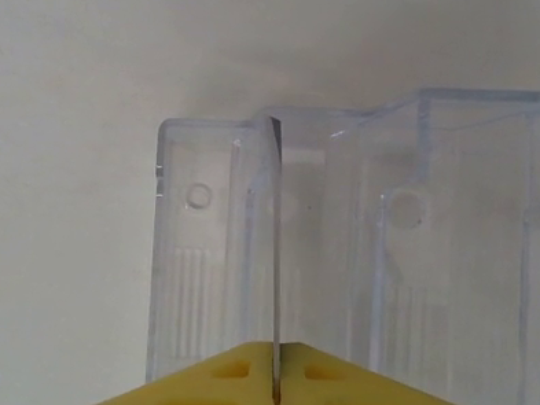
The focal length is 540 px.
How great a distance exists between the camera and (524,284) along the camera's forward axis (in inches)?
6.28

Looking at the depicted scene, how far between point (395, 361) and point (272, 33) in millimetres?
102

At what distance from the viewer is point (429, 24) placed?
0.156m

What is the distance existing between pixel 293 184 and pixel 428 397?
0.296 feet

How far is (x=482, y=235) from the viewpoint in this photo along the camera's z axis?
0.159 m

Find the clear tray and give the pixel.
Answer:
[467, 258]

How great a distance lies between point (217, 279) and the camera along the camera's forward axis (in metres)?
0.155

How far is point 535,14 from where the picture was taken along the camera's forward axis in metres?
0.156

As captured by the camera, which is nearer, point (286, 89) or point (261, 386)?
point (261, 386)

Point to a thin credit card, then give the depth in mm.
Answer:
[276, 242], 156 mm

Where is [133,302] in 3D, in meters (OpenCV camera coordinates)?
(-0.039, 0.029, 0.156)

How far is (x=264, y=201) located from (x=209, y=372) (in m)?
0.081

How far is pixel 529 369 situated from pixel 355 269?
2.35 inches

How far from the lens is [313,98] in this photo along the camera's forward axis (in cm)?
15.6

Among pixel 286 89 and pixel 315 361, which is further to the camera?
pixel 286 89

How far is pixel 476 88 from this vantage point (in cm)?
15.7

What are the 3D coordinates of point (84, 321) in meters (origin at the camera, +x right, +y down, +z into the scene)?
(-0.053, 0.034, 0.156)

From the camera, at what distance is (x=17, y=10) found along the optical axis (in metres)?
0.155
